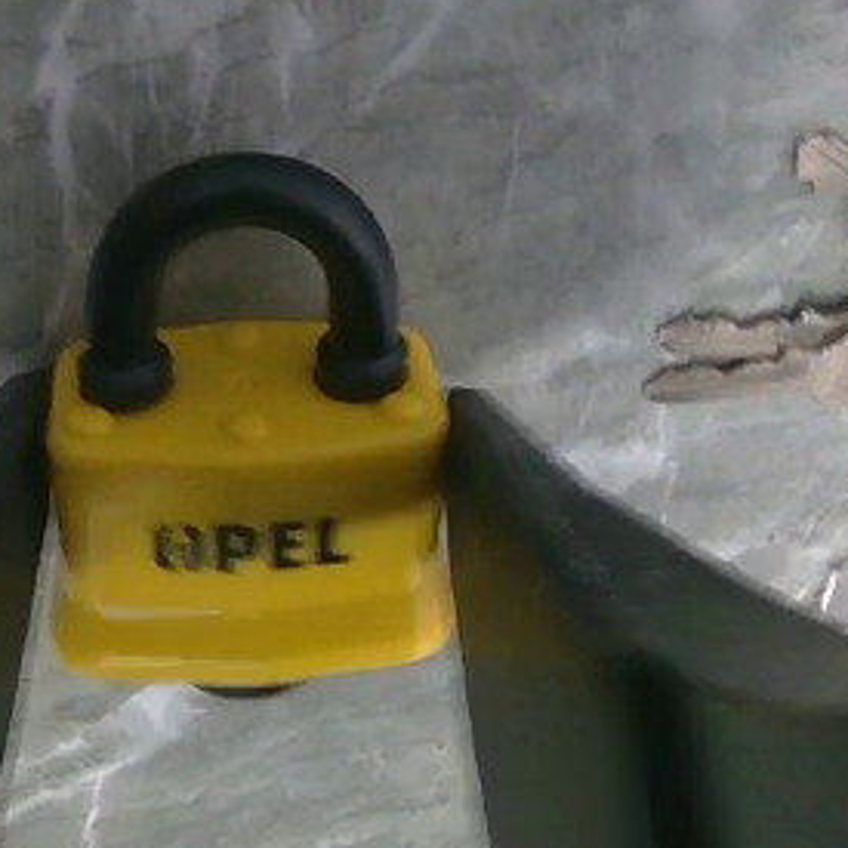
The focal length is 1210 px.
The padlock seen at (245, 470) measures 43 millimetres across.
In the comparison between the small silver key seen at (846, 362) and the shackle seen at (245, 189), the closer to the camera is the shackle.
